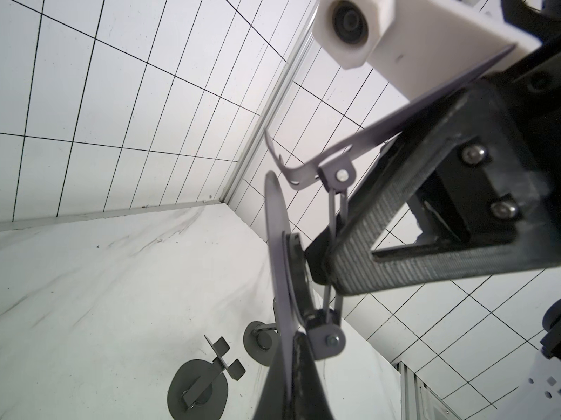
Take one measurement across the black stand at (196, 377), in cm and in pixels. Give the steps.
Real size ≈ 7.5 cm
Edges: (179, 368), (227, 394)
Size in the image = √((227 − 179)² + (394 − 368)²) = 55 px
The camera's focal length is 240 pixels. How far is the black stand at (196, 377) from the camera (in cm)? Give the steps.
Distance from the camera = focal length × real size ÷ size in the image = 240 × 7.5 ÷ 55 = 32.7 cm
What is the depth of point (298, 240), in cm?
10.0
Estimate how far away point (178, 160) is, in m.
0.609
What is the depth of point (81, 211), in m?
0.477
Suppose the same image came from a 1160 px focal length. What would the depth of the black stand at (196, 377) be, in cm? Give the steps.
Distance from the camera = focal length × real size ÷ size in the image = 1160 × 7.5 ÷ 55 = 158.2 cm
